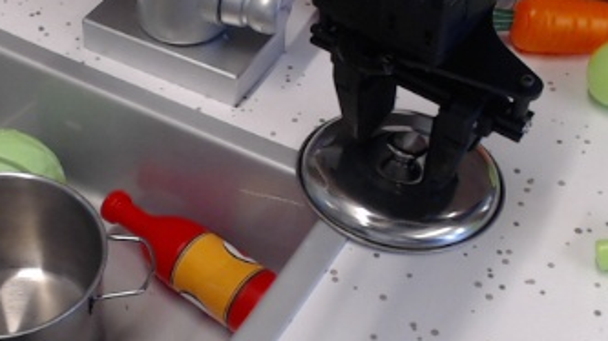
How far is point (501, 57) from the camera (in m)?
0.435
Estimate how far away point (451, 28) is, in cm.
42.2
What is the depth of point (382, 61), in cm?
46.3
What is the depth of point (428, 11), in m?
0.416
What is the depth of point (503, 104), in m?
0.444
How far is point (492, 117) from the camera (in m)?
0.443
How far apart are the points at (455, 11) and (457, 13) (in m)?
0.003
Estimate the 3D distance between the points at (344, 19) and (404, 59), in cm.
3.3
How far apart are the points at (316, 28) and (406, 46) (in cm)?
5.2
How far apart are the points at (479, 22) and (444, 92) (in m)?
0.031
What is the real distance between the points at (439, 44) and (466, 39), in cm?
2.3
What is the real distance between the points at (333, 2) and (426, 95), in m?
0.055
